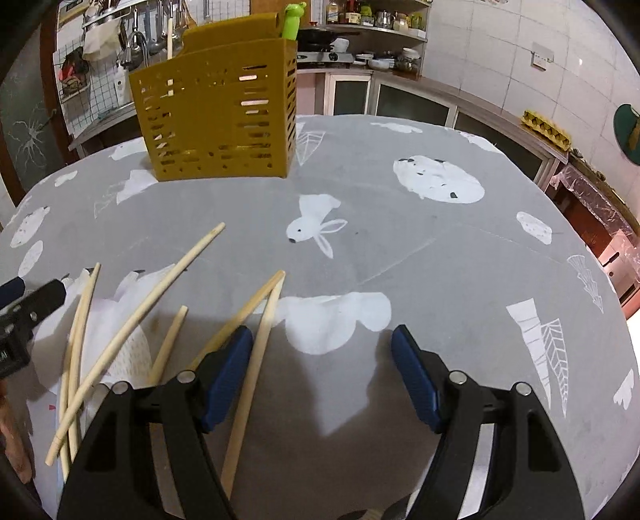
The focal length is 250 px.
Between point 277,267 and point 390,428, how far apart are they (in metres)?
0.11

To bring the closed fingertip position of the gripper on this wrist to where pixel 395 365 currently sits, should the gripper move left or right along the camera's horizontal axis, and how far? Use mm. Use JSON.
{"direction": "right", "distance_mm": 36}

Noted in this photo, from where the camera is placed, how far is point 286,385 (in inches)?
4.14

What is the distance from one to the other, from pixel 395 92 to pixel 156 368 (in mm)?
1453

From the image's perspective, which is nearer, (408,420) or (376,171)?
(408,420)

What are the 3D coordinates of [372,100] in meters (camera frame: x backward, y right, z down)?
(-1.192, 0.302, -0.949)

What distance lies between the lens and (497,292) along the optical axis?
0.14 meters

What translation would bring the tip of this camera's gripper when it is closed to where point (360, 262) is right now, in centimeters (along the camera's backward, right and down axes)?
(-2.6, 2.4, -3.7)

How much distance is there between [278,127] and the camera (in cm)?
18.4

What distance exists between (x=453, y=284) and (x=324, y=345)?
0.306ft

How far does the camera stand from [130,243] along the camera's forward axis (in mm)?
157

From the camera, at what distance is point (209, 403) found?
0.06m

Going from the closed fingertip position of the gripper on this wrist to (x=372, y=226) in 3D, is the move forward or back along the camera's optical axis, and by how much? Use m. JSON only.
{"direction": "forward", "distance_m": 0.047}

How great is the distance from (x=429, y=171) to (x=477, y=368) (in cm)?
20.8

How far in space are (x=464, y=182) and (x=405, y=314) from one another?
195mm

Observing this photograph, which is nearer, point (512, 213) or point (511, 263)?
point (511, 263)

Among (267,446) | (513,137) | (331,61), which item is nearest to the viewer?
(267,446)

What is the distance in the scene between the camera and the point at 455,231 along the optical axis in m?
0.18

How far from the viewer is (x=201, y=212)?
182mm

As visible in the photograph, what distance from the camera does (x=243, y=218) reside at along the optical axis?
17.7 cm

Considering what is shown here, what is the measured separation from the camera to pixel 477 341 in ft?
0.39

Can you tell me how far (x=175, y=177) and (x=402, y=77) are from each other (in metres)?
1.29

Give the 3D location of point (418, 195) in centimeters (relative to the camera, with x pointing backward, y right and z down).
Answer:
(-20.7, 8.9, -6.1)

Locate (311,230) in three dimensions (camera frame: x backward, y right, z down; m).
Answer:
(-0.171, -0.007, -0.022)

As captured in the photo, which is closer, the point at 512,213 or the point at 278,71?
the point at 278,71

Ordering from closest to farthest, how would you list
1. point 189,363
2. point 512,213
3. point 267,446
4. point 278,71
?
point 267,446, point 189,363, point 278,71, point 512,213

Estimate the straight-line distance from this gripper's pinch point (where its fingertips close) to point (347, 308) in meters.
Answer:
0.02
